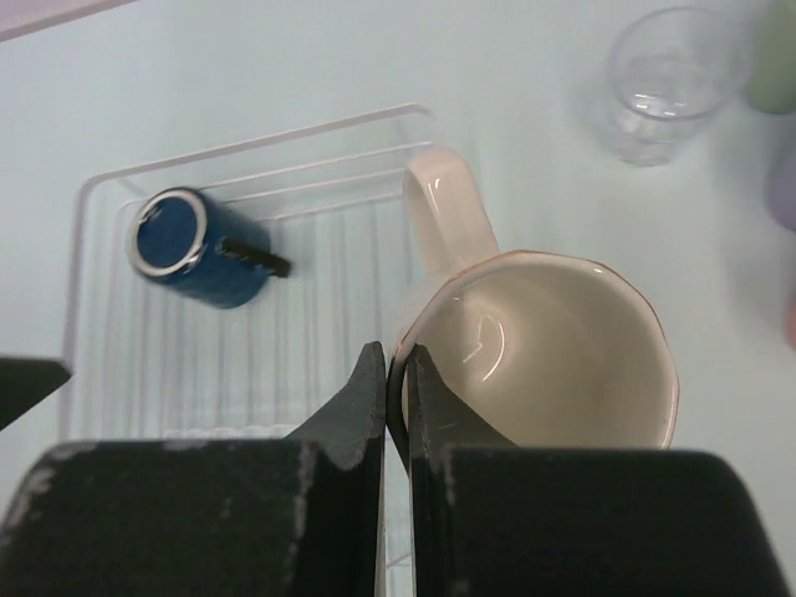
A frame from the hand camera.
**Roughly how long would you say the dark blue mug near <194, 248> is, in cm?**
11.5

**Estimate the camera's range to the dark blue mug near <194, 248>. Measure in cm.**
36.6

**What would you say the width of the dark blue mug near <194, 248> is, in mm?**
79

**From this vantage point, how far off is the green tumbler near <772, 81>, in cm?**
33.8

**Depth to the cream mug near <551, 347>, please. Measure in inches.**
6.8

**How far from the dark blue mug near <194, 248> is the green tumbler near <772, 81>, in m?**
0.434

